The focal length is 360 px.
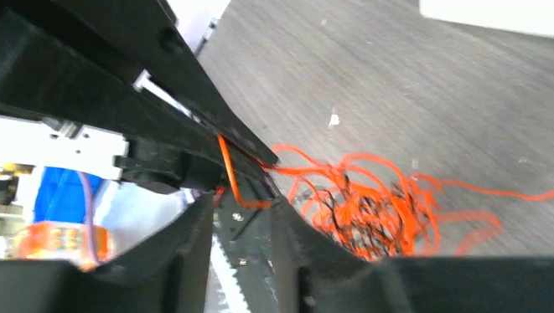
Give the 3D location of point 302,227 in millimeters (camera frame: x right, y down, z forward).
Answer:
(7, 20, 104)

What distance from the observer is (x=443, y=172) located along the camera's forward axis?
0.956ft

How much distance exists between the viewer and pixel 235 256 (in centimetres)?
44.0

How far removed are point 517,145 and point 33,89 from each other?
0.285 metres

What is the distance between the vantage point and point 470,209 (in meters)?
0.273

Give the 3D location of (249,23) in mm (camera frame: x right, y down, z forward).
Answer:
(-41, -195, 527)

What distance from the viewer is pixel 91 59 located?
10.4cm

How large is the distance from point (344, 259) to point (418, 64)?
0.284 meters

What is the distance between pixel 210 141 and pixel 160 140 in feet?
0.068

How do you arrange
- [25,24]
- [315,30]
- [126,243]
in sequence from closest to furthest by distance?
1. [25,24]
2. [315,30]
3. [126,243]

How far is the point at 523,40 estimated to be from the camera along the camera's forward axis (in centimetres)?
27.1

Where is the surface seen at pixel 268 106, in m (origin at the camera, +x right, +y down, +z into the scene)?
(-0.011, -0.063, 0.458)

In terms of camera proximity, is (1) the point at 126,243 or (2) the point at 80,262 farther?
(1) the point at 126,243

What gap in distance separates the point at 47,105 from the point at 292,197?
0.320 m

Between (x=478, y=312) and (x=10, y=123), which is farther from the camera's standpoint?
(x=10, y=123)

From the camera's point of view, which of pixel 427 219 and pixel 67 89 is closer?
pixel 67 89

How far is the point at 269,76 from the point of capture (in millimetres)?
468

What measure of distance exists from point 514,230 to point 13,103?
0.935 feet

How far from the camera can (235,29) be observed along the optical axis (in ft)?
1.809

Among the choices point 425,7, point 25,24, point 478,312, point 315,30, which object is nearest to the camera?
point 478,312

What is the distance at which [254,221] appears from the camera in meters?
0.430

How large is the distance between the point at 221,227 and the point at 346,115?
216mm

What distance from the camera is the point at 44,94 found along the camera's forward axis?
0.296 ft
